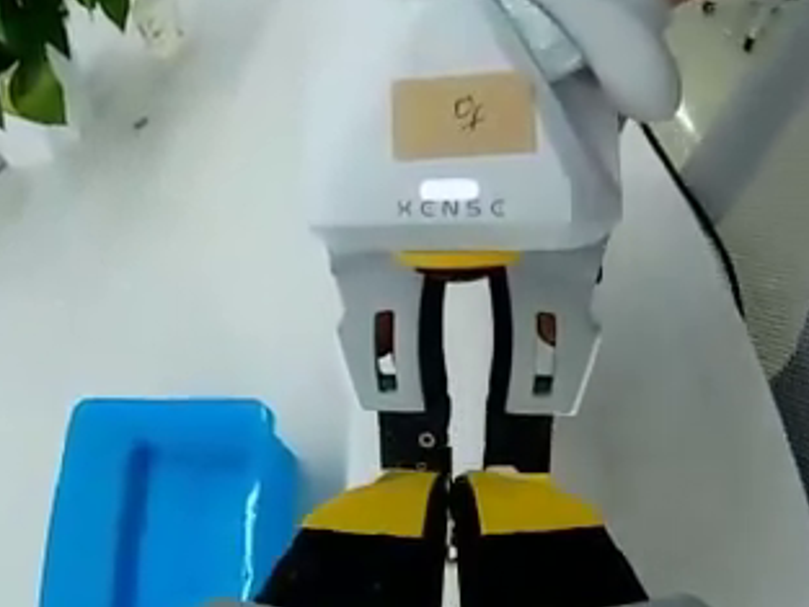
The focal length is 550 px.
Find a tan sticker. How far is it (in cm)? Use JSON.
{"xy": [469, 114], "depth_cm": 9.4}
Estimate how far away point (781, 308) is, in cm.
30.5
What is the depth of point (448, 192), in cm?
9.4
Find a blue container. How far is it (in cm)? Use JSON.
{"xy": [174, 507], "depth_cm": 24.0}
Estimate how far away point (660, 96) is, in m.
0.099
